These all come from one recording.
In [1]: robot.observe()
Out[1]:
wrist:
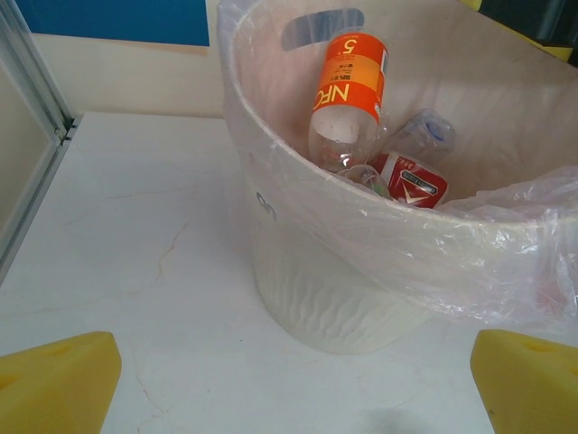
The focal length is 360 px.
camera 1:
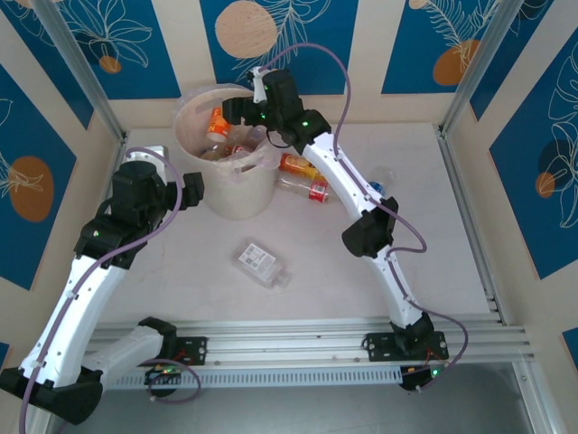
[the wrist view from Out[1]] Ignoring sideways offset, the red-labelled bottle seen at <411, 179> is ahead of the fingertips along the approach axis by 0.226 m.
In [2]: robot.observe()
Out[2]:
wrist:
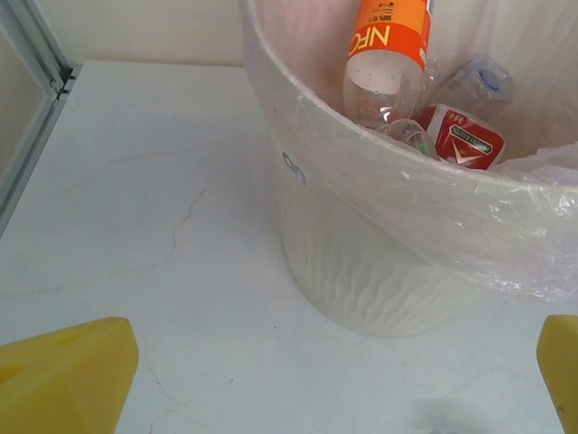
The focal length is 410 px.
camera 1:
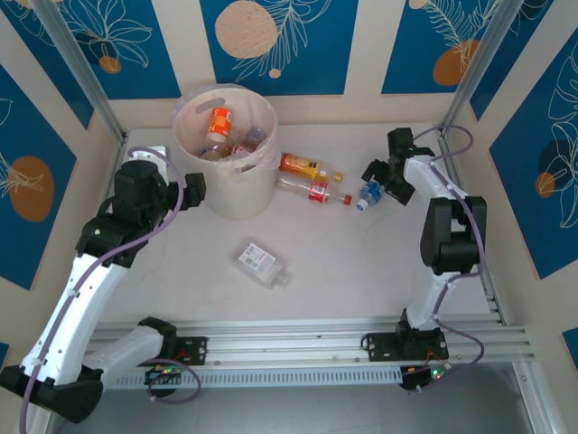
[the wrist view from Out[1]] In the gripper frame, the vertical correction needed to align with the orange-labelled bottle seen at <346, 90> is 0.039 m up.
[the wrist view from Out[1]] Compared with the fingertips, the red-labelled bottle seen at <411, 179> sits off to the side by 0.103 m to the right.
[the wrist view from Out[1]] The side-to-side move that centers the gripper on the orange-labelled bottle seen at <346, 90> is 0.044 m to the right.
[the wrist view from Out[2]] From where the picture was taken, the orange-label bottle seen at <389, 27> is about 0.283 m away.
